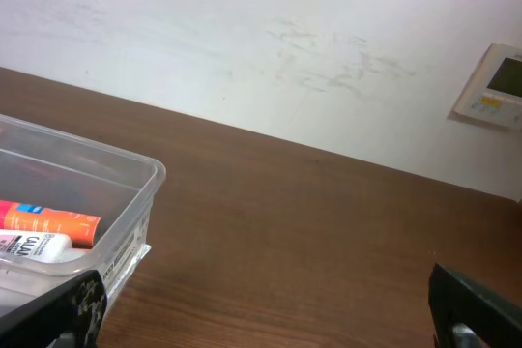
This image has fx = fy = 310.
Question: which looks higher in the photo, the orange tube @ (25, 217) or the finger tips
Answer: the orange tube @ (25, 217)

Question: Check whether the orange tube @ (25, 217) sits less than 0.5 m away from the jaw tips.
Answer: yes

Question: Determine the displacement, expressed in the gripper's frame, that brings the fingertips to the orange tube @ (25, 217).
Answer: left 0.200 m / down 0.076 m / forward 0.157 m

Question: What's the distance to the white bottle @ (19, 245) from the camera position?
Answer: around 0.241 m

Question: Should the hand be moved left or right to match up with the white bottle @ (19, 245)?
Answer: left

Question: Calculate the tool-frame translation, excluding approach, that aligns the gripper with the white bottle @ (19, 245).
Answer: left 0.183 m / down 0.080 m

